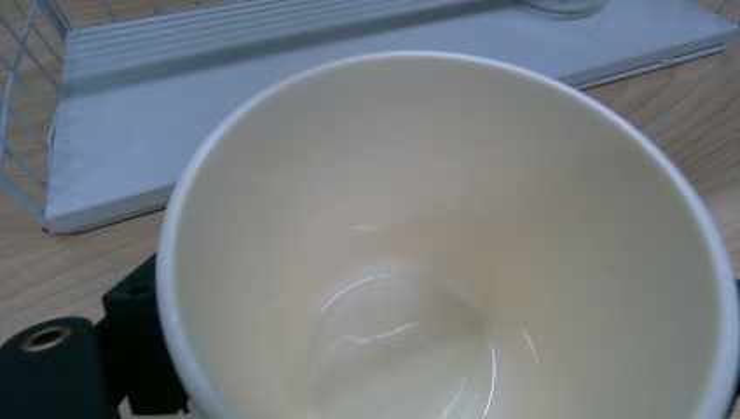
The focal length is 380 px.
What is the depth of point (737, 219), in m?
0.17
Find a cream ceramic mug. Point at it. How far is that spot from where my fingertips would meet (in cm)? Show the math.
Where the fingertips would meet: at (402, 234), depth: about 11.4 cm
Cream ceramic mug: at (442, 257), depth: about 12.8 cm
Forward = object depth - fingertip depth = 12.8 - 11.4 = 1.4 cm
Right of the fingertips: about 1.5 cm
Down from the fingertips: about 0.9 cm
Straight-line distance = sqrt(forward^2 + right^2 + down^2) = sqrt(1.4^2 + 1.5^2 + 0.9^2) = 2.2 cm
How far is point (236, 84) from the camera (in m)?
0.20
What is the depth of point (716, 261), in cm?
6.3
